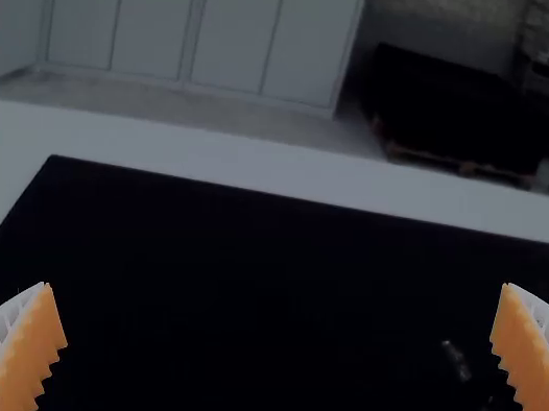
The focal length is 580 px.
Q1. What's the camera depth reading for the point at (70, 45)?
A. 3.40 m
B. 1.12 m
C. 2.35 m
D. 1.62 m
A1. A. 3.40 m

Q2. What's the range from the camera to the point at (429, 165)?
A. 3.29 m
B. 6.39 m
A2. A. 3.29 m

Q3. Tell me: the point at (205, 134) or the point at (510, 46), which is nearer the camera?
A. the point at (205, 134)
B. the point at (510, 46)
A3. A. the point at (205, 134)

Q4. What is the depth value of the point at (543, 242)?
A. 0.54 m
B. 0.99 m
A4. B. 0.99 m

Q5. I need to know which of the point at (249, 51) and the point at (37, 119) is farther from the camera.
A. the point at (249, 51)
B. the point at (37, 119)
A5. A. the point at (249, 51)

